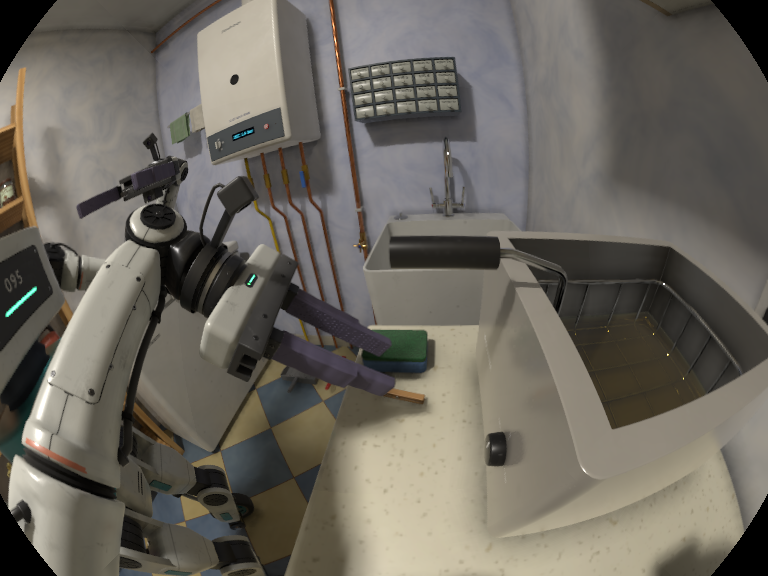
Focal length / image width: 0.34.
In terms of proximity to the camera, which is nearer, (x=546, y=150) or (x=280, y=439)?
(x=546, y=150)

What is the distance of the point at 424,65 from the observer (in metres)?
0.727

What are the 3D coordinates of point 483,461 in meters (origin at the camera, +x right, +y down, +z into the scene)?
(0.112, 0.195, 0.236)

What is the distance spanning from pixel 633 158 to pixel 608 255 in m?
0.366

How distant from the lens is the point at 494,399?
224 millimetres

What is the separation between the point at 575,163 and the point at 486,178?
1.656 ft

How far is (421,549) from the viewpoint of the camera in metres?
0.160

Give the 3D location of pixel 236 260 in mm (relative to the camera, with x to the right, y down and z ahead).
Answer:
(-125, -23, 198)

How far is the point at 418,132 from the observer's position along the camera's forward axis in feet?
3.342

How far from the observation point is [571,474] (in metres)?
0.068

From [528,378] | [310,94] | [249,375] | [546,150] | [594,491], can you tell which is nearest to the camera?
[594,491]

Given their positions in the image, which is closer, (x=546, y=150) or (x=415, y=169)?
(x=546, y=150)

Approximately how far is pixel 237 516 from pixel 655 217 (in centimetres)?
145.7

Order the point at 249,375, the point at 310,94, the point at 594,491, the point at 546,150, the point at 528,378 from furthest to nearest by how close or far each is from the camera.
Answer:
1. the point at 310,94
2. the point at 546,150
3. the point at 249,375
4. the point at 528,378
5. the point at 594,491

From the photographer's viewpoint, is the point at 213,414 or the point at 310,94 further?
the point at 213,414

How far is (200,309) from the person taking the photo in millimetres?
182

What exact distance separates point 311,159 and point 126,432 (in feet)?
4.269

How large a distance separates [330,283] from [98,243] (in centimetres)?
146.1

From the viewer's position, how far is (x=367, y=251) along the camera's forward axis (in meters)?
1.332

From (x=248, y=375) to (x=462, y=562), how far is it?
26.3cm

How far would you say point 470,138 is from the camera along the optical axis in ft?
3.252

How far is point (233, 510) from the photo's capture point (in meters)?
0.559

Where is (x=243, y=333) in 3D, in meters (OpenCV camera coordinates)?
(-0.099, 0.032, 0.166)
